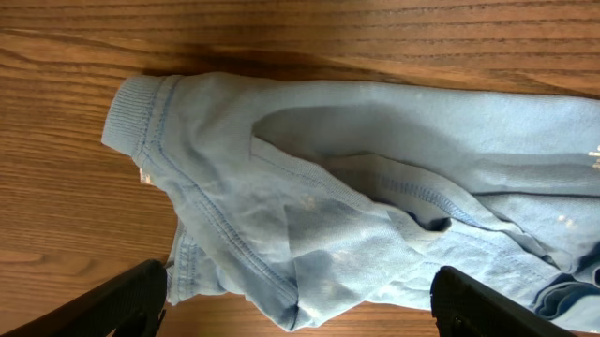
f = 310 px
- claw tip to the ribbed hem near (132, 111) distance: 0.11 m
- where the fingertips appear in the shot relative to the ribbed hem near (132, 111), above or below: below
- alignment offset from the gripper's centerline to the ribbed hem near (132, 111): left: 0.08 m and up: 0.03 m
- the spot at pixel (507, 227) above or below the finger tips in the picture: above
